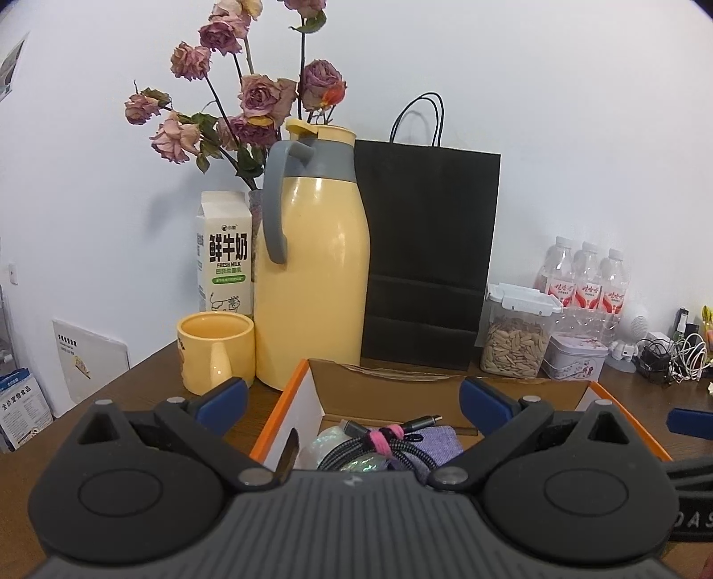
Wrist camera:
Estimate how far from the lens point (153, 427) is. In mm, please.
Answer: 78 millimetres.
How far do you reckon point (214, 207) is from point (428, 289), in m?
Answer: 0.331 metres.
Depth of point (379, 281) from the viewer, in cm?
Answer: 49.0 centimetres.
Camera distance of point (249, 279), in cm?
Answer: 47.9 centimetres.
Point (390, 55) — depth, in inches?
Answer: 19.3 inches.
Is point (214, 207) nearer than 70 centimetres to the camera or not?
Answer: Yes.
